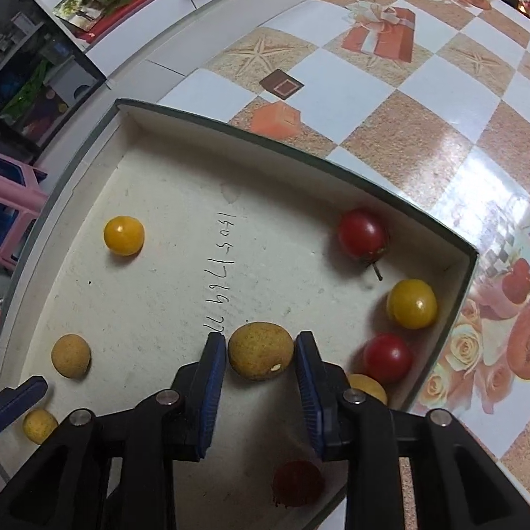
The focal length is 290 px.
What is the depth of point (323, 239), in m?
0.13
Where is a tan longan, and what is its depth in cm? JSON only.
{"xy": [261, 350], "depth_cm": 10.7}
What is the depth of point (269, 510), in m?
0.11
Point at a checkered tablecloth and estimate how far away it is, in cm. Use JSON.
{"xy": [409, 123], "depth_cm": 14.3}
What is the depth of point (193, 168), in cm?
15.6
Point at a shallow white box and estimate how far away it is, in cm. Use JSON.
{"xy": [469, 267], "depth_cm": 9.3}
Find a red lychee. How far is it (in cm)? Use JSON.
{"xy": [297, 484], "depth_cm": 9.9}
